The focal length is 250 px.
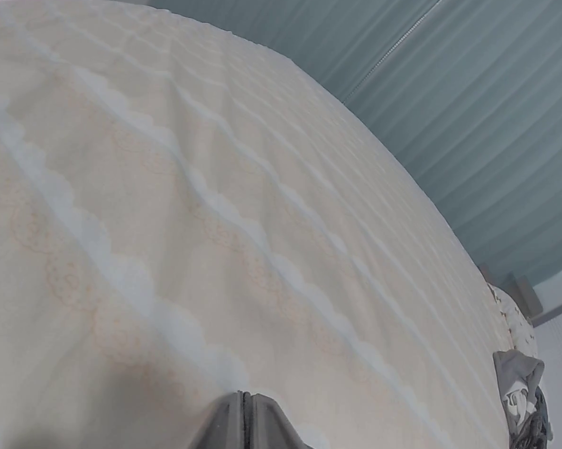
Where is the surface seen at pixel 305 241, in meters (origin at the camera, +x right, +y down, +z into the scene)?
(0.018, 0.012, 0.184)

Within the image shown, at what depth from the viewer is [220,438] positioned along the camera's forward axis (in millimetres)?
53

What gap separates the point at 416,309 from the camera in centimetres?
25.6

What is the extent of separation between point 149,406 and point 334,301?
0.427 ft

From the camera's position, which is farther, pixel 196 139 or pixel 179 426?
pixel 196 139

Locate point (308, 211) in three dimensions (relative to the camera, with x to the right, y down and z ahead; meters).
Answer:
(0.024, -0.012, 0.216)

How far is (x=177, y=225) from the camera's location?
0.118 metres

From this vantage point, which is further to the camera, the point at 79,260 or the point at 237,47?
the point at 237,47

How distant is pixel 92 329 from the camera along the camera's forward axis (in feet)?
0.213

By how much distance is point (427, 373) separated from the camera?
0.646 feet

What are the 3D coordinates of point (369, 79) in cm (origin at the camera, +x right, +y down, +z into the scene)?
(50.5, -82.2, 130.9)

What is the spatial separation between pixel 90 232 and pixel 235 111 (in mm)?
215

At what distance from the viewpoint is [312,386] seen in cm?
10.9

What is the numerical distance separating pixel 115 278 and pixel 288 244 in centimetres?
11.0

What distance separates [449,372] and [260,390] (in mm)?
277

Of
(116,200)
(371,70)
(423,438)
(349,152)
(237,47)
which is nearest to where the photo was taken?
(116,200)

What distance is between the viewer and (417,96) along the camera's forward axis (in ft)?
4.127

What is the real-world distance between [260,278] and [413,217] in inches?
19.80

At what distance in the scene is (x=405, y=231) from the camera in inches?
15.96

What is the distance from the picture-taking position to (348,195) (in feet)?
1.018

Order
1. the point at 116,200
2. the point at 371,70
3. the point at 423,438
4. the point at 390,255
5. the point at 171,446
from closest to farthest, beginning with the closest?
the point at 171,446, the point at 116,200, the point at 423,438, the point at 390,255, the point at 371,70

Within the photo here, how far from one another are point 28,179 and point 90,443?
114mm
